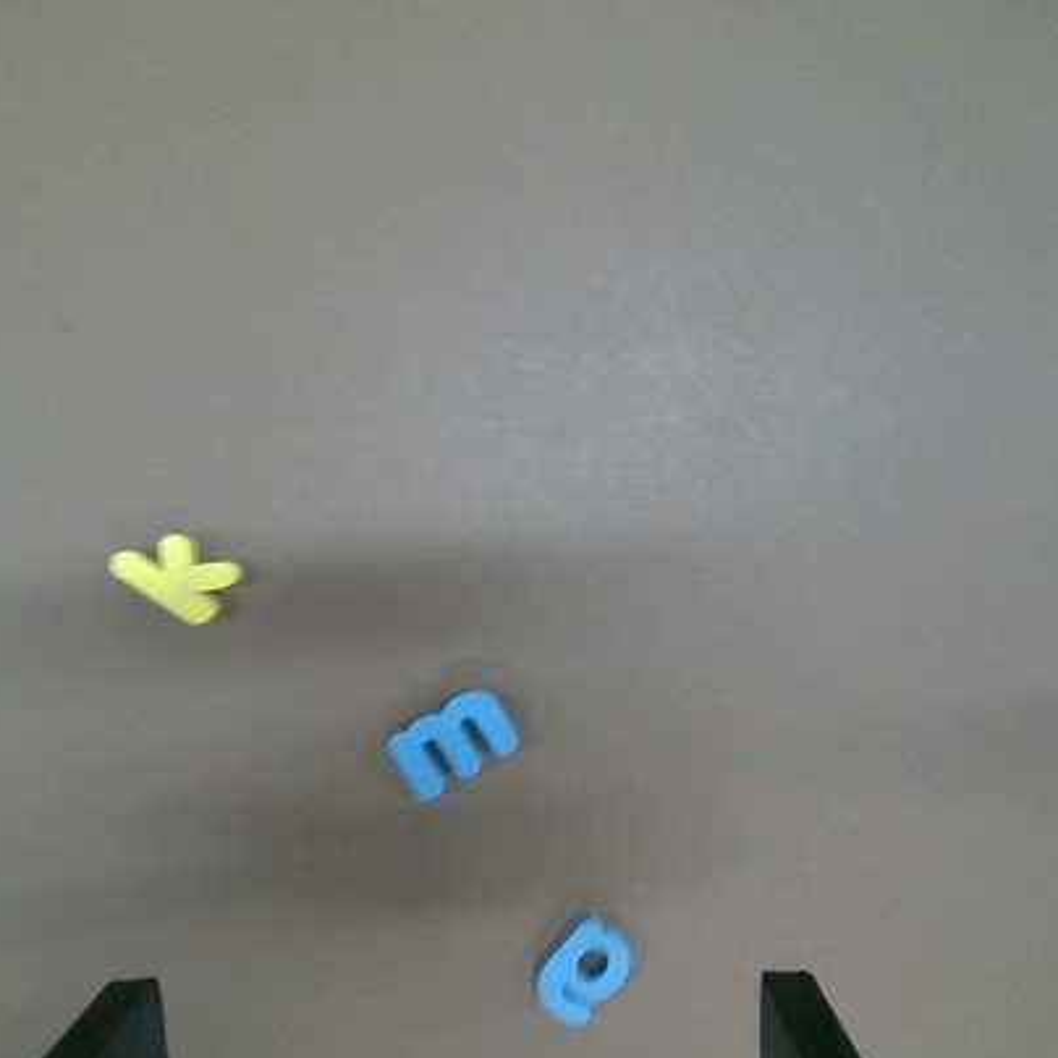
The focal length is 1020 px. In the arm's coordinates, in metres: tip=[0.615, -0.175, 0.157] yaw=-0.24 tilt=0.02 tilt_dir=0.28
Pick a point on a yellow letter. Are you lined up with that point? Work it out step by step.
Yellow letter: pixel (176, 574)
Going straight down, the gripper lands at: (481, 766)
Error right in the picture ≈ -0.091 m
Error up in the picture ≈ 0.062 m
Picture right, in the arm's axes = (cos(yaw), sin(yaw)) = (cos(-0.24), sin(-0.24)) = (0.971, -0.238)
Picture up, in the arm's axes = (-sin(yaw), cos(yaw)) = (0.238, 0.971)
Move = error right × picture right + error up × picture up = -0.091 × (0.971, -0.238) + 0.062 × (0.238, 0.971) = (-0.074, 0.082) m
Target = tip + move = (0.615, -0.175) + (-0.074, 0.082) = (0.541, -0.093) m
Distance to move = √((-0.074)² + 0.082²) = 0.110 m
Lined up (within 0.02 m)? 0.110 ≥ 0.02, so no
